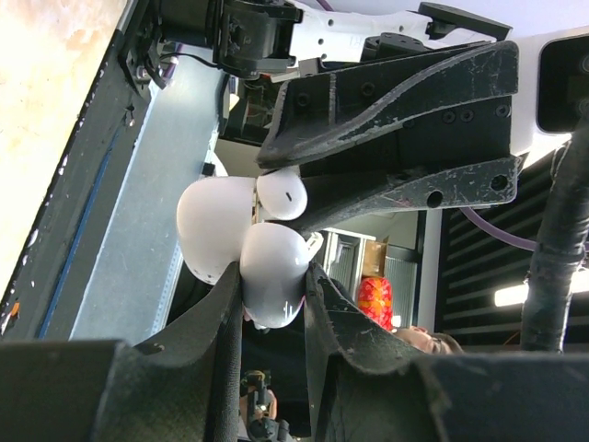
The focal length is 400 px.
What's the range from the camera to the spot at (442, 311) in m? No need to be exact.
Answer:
4.2 meters, roughly.
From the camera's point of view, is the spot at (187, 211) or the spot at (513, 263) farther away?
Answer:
The spot at (513, 263), I'd say.
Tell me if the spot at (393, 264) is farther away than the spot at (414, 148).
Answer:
yes
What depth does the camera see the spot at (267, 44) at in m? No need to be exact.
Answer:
Its depth is about 0.4 meters.
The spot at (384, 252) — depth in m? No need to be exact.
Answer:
Somewhere near 4.3 meters.
